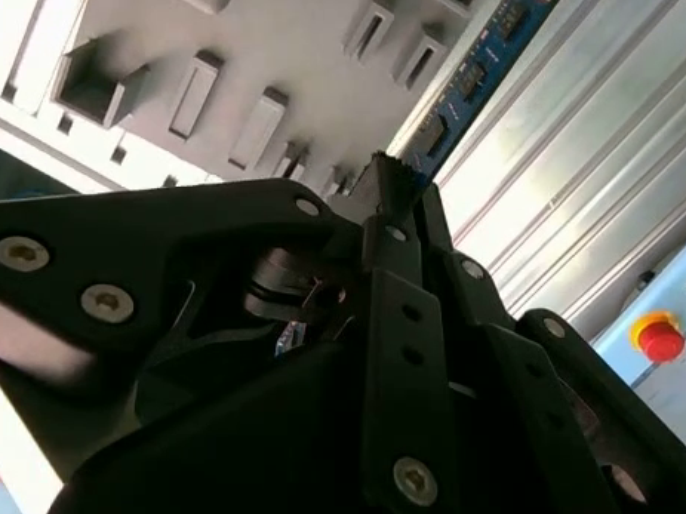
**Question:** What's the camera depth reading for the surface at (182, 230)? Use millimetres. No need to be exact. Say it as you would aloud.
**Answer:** Ninety-five millimetres

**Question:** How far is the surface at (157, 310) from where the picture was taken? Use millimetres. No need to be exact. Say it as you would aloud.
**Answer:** Seventy-nine millimetres

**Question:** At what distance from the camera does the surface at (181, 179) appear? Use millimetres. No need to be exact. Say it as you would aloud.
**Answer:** Four hundred twenty-four millimetres

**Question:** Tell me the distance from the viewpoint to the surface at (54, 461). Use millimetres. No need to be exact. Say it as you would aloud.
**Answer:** Sixty-seven millimetres

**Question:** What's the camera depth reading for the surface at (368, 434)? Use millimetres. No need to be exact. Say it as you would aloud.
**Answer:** Seventy-one millimetres

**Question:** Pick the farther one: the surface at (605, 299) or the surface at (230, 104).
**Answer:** The surface at (605, 299)

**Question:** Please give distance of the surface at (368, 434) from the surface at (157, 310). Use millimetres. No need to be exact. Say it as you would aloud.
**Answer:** Thirty-two millimetres

